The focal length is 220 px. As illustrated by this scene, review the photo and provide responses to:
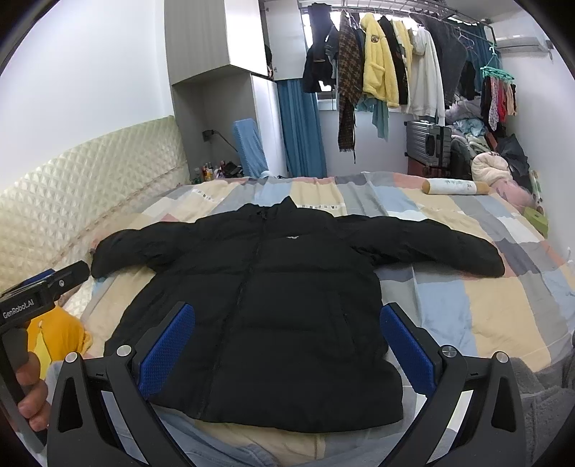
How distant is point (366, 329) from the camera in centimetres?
33.5

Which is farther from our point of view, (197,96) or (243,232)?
(197,96)

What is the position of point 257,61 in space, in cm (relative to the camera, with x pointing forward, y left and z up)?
(128.1, 21.1, 137.5)

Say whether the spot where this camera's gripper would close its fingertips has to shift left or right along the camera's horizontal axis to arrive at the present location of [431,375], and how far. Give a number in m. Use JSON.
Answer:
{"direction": "right", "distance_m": 0.051}

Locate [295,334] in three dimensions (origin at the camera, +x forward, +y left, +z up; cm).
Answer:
(33.4, -1.7, -15.3)

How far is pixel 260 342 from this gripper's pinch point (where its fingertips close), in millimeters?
233

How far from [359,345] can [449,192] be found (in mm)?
866

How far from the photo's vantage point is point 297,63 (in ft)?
5.434

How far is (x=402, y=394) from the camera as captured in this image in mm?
219

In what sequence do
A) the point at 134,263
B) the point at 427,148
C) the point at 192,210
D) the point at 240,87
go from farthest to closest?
the point at 427,148, the point at 240,87, the point at 192,210, the point at 134,263

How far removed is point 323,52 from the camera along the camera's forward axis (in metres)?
1.121

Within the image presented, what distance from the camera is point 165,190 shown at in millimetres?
1119

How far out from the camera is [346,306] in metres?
0.382

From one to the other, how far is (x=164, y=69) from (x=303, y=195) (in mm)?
1296

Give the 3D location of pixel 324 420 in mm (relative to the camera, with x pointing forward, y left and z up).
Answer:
(207, -51, -231)

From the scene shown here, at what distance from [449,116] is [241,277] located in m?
2.354

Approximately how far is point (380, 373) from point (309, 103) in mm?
2300

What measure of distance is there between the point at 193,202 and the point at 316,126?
1679 mm

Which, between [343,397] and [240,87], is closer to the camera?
[343,397]

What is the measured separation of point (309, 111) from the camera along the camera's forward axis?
6.485ft

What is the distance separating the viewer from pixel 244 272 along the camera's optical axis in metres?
0.496

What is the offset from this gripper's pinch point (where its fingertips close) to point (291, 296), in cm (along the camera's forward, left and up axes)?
(28.4, -1.1, -7.3)

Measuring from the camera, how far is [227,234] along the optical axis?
0.659m

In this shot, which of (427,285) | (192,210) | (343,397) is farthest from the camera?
(192,210)

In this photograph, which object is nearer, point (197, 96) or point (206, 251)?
point (206, 251)

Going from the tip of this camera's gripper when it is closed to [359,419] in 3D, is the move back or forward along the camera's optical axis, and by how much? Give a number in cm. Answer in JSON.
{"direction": "forward", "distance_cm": 7.1}

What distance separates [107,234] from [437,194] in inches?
56.12
